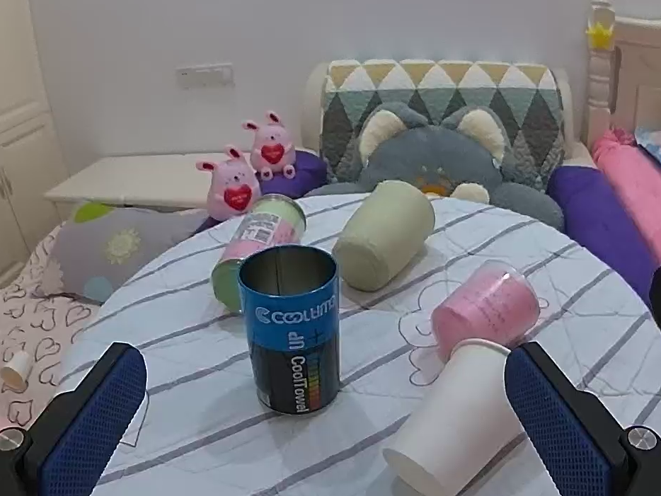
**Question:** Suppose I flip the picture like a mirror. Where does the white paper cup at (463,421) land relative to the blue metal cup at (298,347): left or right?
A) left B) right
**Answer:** A

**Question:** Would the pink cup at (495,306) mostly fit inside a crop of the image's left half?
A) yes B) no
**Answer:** B

